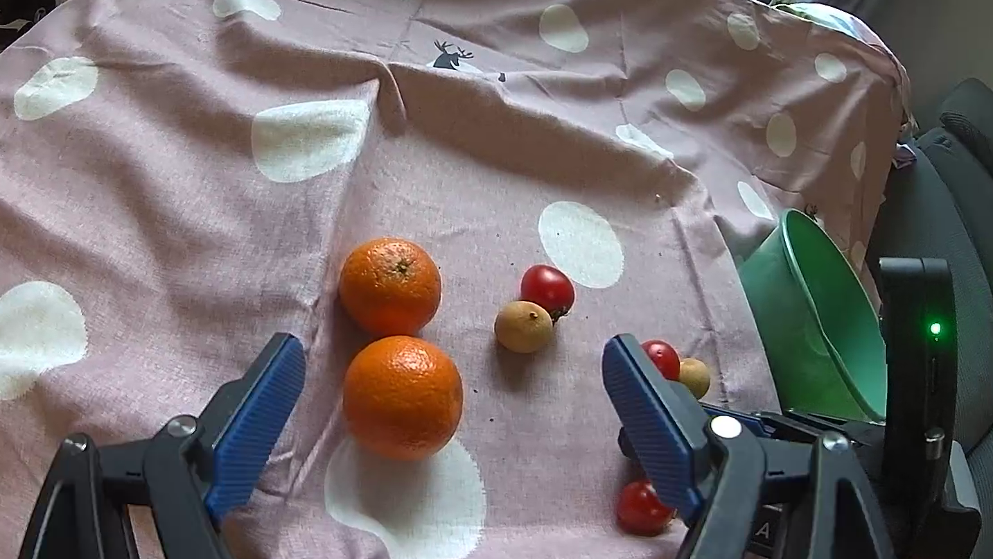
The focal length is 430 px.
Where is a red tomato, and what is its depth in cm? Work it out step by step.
Pixel: (544, 286)
Endpoints: (524, 274), (571, 306)
Apparent size = √((571 − 524)² + (306 − 274)²) = 57 px
Physical size ≈ 3.0 cm
Depth = focal length × physical size ÷ apparent size = 430 × 3.0 ÷ 57 = 22.6 cm
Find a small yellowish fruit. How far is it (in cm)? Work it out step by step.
Pixel: (524, 327)
Endpoints: (495, 327), (553, 327)
Apparent size = 553 − 495 = 58 px
Physical size ≈ 2.8 cm
Depth = focal length × physical size ÷ apparent size = 430 × 2.8 ÷ 58 = 20.8 cm
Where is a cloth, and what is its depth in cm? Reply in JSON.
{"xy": [151, 189], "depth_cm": 16.9}
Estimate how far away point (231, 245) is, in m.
0.169
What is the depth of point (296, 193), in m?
0.186
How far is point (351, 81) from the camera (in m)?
0.247
